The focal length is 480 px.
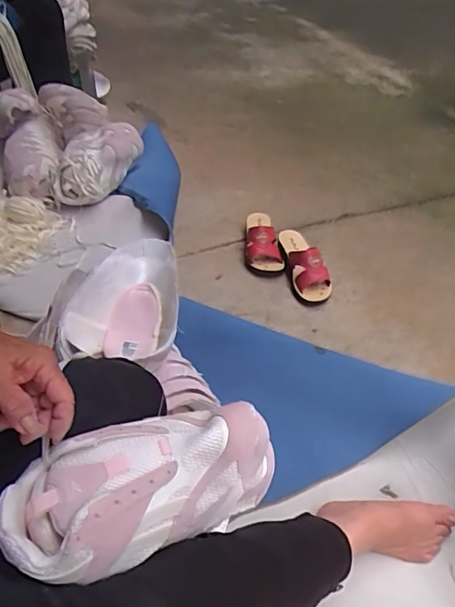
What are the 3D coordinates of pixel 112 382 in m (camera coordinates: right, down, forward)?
(-0.128, 0.088, 0.535)

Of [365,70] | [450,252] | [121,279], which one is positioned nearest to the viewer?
[121,279]

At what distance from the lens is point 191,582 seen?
0.426 meters

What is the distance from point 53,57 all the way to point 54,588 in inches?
58.21

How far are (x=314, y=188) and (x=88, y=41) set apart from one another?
2.950 ft

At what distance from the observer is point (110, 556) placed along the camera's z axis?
0.400 meters

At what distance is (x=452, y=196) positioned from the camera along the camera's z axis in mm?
1364

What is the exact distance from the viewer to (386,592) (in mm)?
686

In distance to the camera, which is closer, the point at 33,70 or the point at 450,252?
the point at 450,252

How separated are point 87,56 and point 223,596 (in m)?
1.696

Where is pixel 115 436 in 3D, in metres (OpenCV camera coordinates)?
(-0.103, 0.122, 0.441)

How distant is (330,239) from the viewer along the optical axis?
1236mm

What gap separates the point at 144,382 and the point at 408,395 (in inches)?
19.41

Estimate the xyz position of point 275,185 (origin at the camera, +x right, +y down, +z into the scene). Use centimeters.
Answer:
(14.5, -35.4, 144.8)

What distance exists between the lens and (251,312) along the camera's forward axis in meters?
1.069

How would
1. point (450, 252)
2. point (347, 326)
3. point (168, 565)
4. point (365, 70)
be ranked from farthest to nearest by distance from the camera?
point (365, 70)
point (450, 252)
point (347, 326)
point (168, 565)

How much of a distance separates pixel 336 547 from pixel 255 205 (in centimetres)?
90.7

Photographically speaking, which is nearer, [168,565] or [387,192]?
[168,565]

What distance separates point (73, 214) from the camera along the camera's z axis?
1299 millimetres

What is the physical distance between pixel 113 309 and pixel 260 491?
13.28 inches

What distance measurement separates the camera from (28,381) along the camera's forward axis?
408mm

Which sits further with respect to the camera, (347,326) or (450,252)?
(450,252)

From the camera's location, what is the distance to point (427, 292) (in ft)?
3.477
